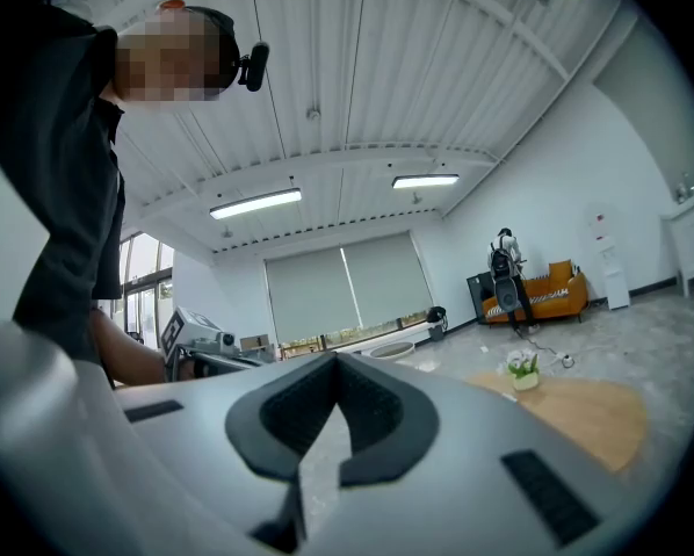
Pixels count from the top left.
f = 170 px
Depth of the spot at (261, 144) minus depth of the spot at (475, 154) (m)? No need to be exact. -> -0.7 m
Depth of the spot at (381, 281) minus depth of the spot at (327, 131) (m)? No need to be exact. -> 2.4 m
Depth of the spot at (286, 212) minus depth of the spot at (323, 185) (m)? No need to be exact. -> 0.4 m
